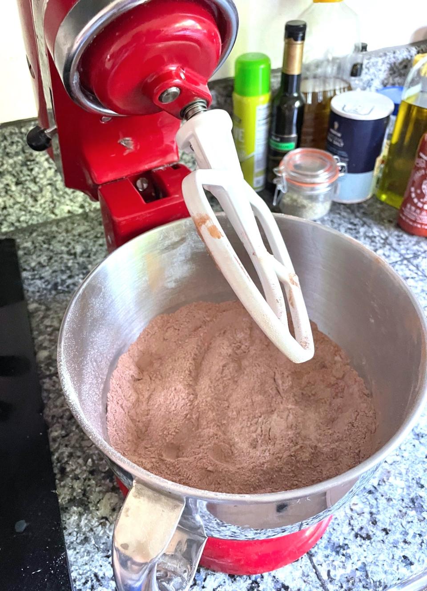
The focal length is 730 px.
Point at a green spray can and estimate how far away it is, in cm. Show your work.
Pixel: (251, 115)
Opposite edges: (251, 53), (252, 188)
Size in pixels = √((252 − 251)² + (188 − 53)²) = 135 px
True size ≈ 17.5 cm
Distance from the camera = focal length × true size ÷ size in pixels = 730 × 17.5 ÷ 135 = 94.6 cm
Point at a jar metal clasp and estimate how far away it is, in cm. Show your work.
Pixel: (279, 185)
Opposite edges: (277, 204), (280, 167)
Size in pixels = √((280 − 277)² + (204 − 167)²) = 37 px
True size ≈ 5.0 cm
Distance from the camera = focal length × true size ÷ size in pixels = 730 × 5.0 ÷ 37 = 98.6 cm
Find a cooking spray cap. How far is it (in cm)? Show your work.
Pixel: (252, 74)
Opposite edges: (249, 95), (255, 53)
Size in pixels = √((255 − 249)² + (95 − 53)²) = 42 px
True size ≈ 5.4 cm
Distance from the camera = focal length × true size ÷ size in pixels = 730 × 5.4 ÷ 42 = 93.9 cm
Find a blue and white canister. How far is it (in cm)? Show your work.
Pixel: (358, 140)
Opposite edges: (352, 203), (361, 90)
Size in pixels = √((361 − 352)² + (203 − 90)²) = 113 px
True size ≈ 14.7 cm
Distance from the camera = focal length × true size ÷ size in pixels = 730 × 14.7 ÷ 113 = 95.0 cm
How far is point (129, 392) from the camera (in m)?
0.783
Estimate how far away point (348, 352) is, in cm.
83.0
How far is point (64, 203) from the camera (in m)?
0.978
